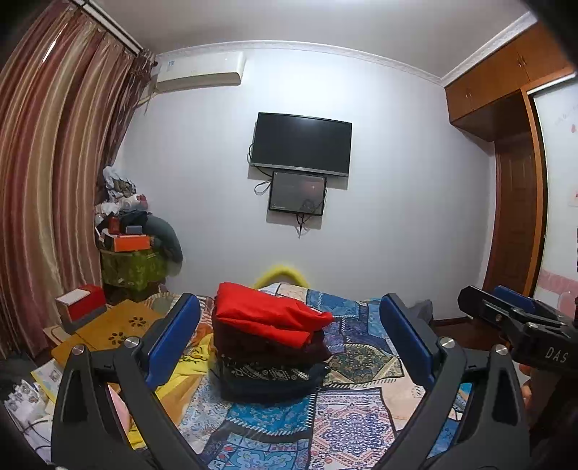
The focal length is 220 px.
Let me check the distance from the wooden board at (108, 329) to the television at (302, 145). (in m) Approximately 1.51m.
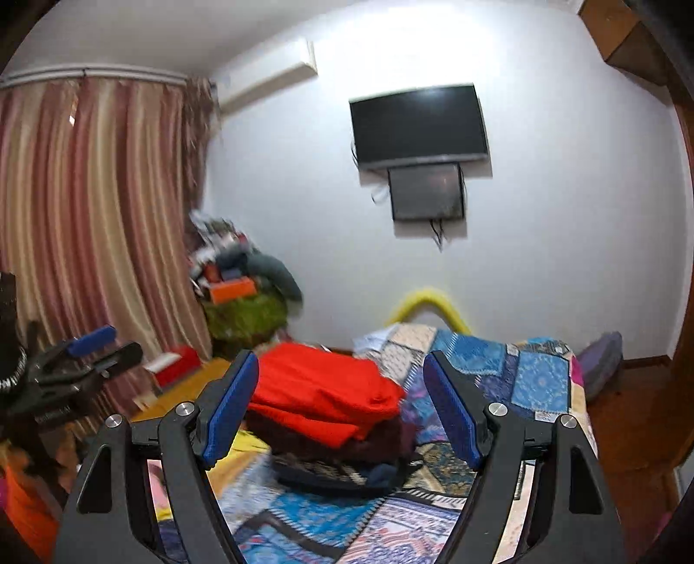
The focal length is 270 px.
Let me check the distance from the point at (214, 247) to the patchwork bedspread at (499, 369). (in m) Approximately 1.67m.
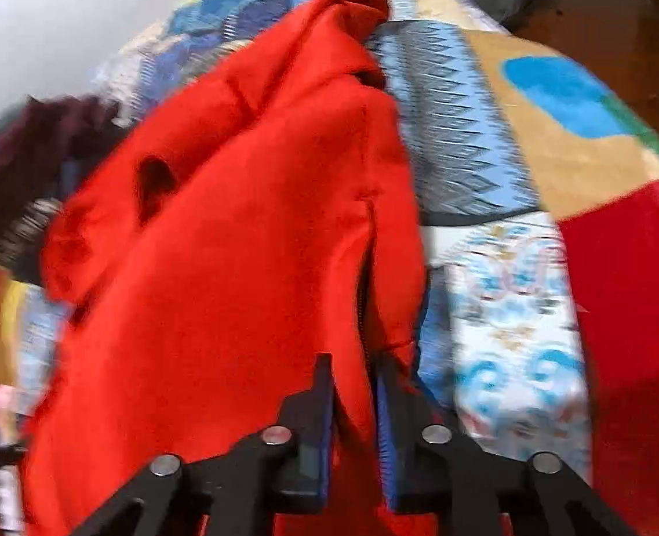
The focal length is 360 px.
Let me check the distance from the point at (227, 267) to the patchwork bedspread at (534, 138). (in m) Approximately 0.17m.
